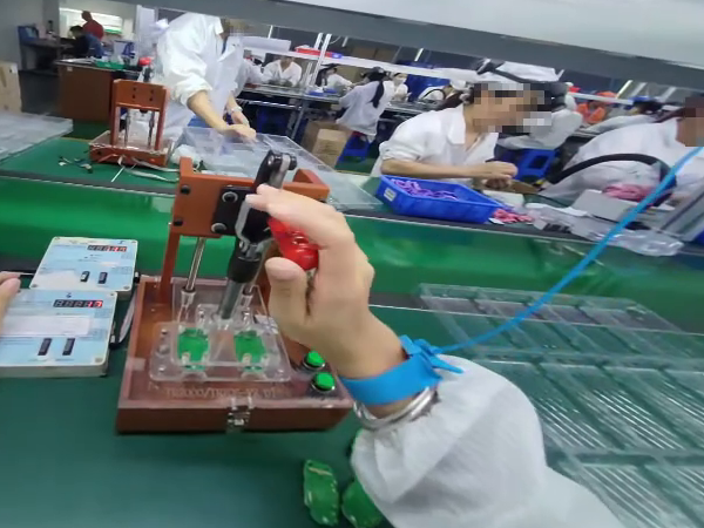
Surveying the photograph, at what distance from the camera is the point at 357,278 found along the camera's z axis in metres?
0.201

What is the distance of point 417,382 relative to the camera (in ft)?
0.850

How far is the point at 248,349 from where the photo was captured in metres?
0.361

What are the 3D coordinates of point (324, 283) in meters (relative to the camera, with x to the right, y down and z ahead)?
(-0.014, 0.012, 0.193)

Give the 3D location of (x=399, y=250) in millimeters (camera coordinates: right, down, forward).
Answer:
(173, -85, 1662)

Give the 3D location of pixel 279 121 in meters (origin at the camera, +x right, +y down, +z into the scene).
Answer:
(-0.915, -2.664, 4.857)

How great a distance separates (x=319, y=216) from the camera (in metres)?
0.179

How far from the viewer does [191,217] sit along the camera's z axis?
277 millimetres

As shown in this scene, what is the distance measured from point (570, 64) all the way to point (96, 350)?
2.827ft

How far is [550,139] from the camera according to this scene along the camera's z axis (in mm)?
5947

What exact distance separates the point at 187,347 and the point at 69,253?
253 millimetres

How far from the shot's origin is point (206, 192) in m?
0.262

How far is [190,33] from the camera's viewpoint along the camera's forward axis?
0.917 meters

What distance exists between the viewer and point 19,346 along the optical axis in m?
0.300
